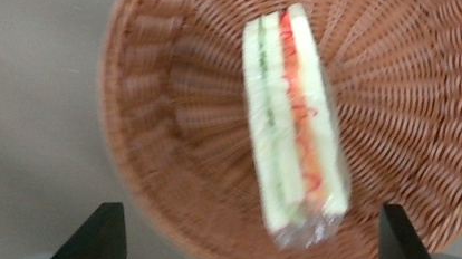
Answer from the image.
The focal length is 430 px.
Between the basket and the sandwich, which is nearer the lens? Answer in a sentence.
Between the sandwich and the basket, the one that comes first in depth is the sandwich.
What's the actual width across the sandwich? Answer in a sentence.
From the image, the width of the sandwich is estimated at 5.3 centimetres.
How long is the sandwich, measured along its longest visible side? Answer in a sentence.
The object referred to as the sandwich is roughly 15.5 centimetres long.
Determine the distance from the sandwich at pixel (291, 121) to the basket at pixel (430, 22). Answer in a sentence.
In the real scene, the sandwich and the basket are separated by 14.1 centimetres, point to point.
